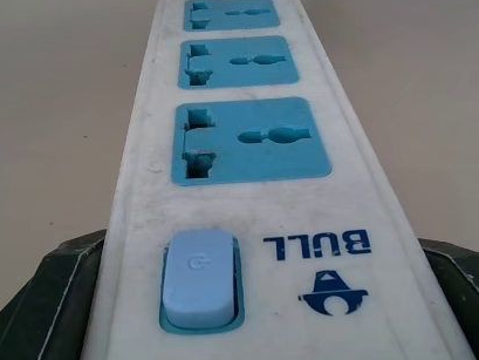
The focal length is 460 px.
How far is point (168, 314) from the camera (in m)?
0.067
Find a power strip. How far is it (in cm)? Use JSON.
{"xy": [271, 307], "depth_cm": 6.9}
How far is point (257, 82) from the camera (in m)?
0.123
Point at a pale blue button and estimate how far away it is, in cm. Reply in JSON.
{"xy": [200, 280], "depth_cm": 6.8}
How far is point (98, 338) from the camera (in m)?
0.066
